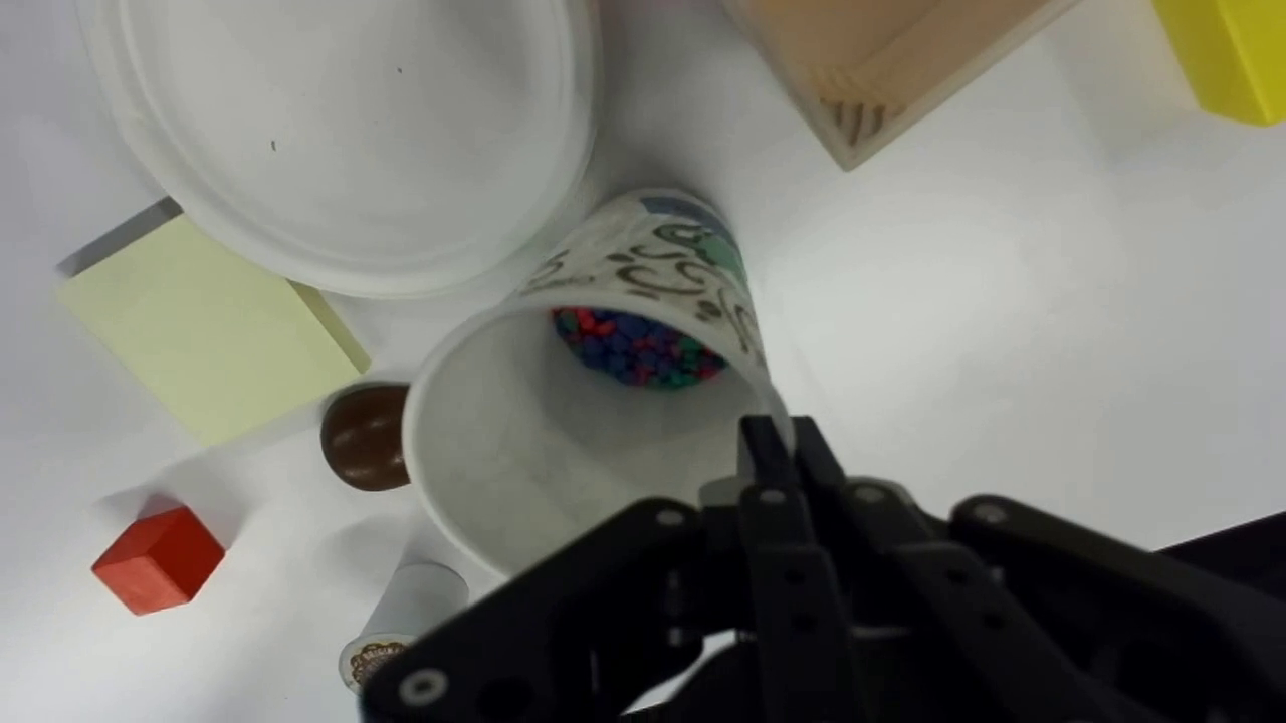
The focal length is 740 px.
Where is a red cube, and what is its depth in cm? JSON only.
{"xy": [158, 560], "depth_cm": 29.4}
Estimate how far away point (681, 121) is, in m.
0.230
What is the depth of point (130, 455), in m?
0.307
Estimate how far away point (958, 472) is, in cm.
30.0
